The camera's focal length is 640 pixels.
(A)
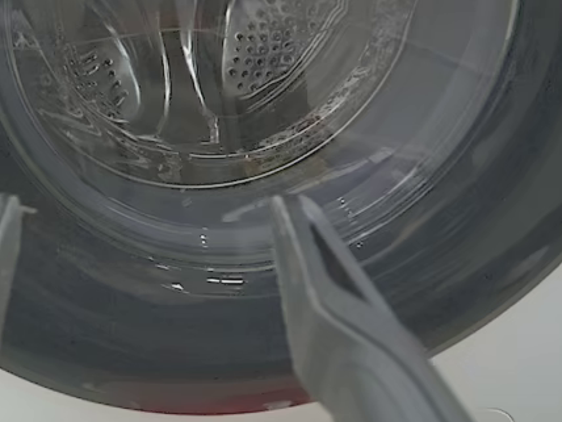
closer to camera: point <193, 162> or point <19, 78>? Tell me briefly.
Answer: point <19, 78>
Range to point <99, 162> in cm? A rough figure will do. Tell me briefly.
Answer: About 39cm.
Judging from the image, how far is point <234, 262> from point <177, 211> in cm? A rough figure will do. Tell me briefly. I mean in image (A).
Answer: The distance is about 5cm.
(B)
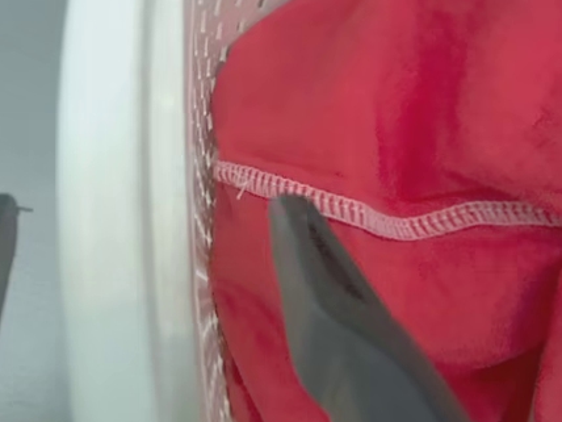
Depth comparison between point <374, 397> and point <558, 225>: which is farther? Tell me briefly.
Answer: My answer is point <558, 225>.
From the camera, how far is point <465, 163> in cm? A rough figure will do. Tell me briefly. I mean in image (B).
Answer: Somewhere near 16cm.
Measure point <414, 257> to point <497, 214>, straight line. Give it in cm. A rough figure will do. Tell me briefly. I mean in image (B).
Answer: That's roughly 2cm.
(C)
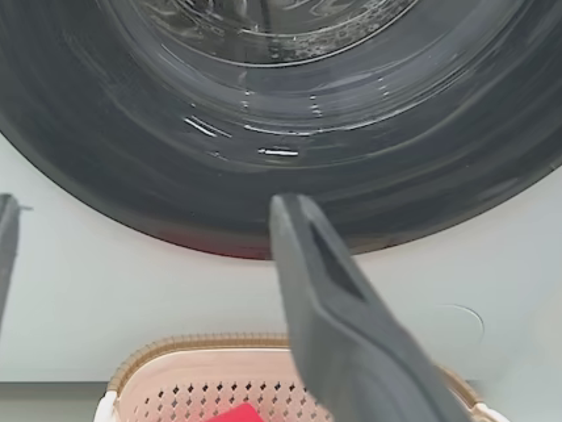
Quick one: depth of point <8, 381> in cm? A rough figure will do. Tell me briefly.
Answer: Somewhere near 60cm.
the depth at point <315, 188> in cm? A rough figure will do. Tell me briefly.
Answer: Point <315, 188> sits about 48cm away.
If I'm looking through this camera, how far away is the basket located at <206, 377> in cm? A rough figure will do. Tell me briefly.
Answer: Maybe 54cm.
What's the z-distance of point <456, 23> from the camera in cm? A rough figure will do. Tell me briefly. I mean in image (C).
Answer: Roughly 48cm from the viewpoint.
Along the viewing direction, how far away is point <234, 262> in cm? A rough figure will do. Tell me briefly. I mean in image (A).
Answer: About 43cm.
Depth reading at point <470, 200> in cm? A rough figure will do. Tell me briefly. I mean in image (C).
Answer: Point <470, 200> sits about 52cm away.
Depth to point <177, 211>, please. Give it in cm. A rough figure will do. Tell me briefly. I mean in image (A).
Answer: Somewhere near 42cm.
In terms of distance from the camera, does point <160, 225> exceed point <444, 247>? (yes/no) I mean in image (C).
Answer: no
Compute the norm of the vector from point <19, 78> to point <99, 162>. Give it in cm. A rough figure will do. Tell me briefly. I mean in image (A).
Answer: Best guess: 8cm.
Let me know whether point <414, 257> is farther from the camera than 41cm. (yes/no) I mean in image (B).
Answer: no
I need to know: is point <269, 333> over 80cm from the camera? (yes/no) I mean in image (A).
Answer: no
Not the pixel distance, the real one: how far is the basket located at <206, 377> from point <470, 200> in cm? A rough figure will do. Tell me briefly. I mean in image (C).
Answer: About 25cm.
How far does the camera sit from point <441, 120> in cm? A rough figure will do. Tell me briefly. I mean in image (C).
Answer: It's about 49cm away.
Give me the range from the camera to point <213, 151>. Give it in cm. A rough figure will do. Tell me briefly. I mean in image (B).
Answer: The camera is 17cm from point <213, 151>.
